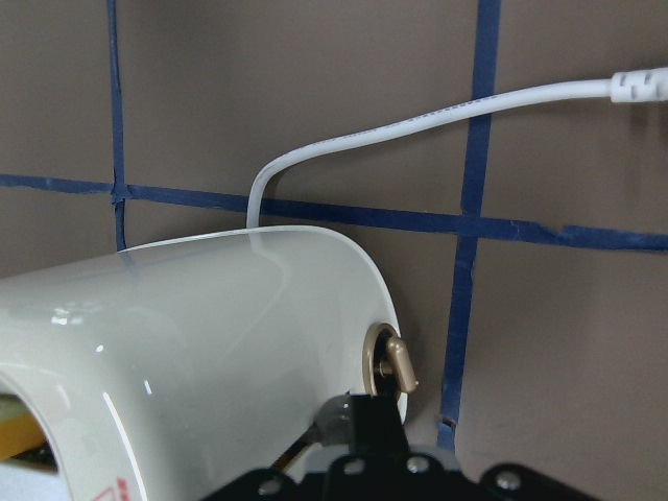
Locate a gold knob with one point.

(390, 359)

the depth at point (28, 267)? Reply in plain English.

Its depth is about 39.1 cm.

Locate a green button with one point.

The camera can't see the green button from here.

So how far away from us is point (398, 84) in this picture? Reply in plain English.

Its depth is about 23.7 cm.

